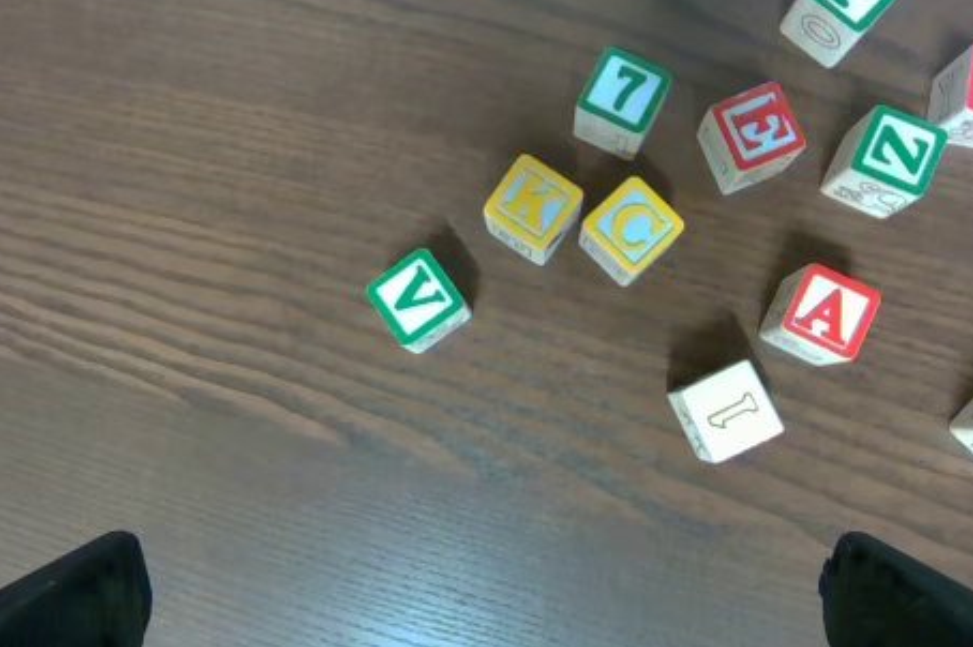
Which side of the image has the wooden cube near column 753, row 138 in it, left or right? Right
For the yellow cube near column 532, row 206 to have a smaller x coordinate than the wooden cube near column 753, row 138, which way must the x-axis increase across the image: left or right? Right
